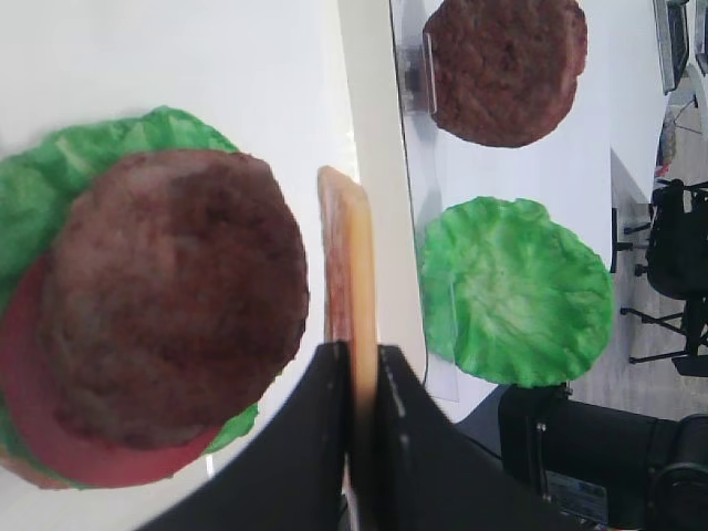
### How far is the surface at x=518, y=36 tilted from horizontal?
89°.

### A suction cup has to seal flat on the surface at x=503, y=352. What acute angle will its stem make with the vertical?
84°.

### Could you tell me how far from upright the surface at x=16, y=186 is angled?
81°.

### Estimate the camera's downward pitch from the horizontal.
39°.

